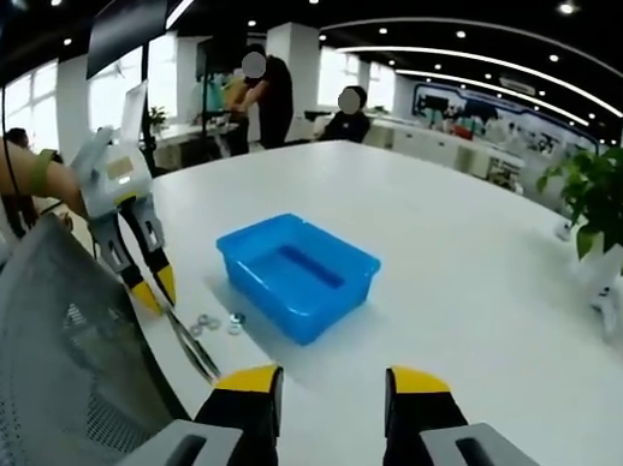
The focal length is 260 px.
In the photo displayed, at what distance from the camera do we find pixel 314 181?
0.673m

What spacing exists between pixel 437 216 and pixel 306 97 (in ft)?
12.506

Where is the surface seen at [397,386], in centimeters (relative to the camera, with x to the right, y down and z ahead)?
(3.2, 5.8, 7.9)

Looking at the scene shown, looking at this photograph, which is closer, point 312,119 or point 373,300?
point 373,300

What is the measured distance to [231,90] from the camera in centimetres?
181.2

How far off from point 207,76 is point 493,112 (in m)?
5.021

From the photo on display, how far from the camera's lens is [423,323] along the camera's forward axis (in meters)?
0.259

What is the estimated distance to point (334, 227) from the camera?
0.451 meters

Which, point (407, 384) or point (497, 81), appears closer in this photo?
point (407, 384)

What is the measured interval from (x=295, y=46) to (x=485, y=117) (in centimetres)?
382.0

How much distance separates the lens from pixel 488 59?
2967mm

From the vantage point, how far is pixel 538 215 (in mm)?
601

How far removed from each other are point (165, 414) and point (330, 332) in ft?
0.639

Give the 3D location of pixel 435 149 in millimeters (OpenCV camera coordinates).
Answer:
(1260, -878, 2288)

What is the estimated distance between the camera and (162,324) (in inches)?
9.49

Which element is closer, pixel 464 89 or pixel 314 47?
pixel 314 47

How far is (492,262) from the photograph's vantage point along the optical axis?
366mm

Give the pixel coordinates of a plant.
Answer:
(616, 197)
